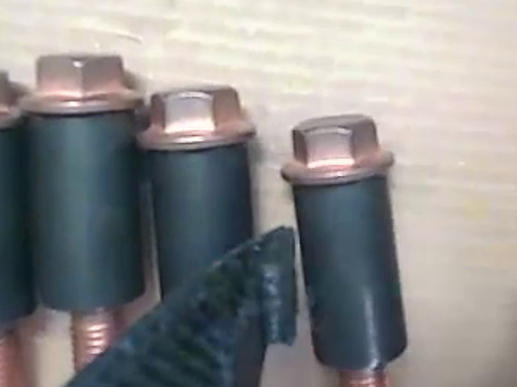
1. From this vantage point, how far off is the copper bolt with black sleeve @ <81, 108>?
Its depth is about 118 mm.
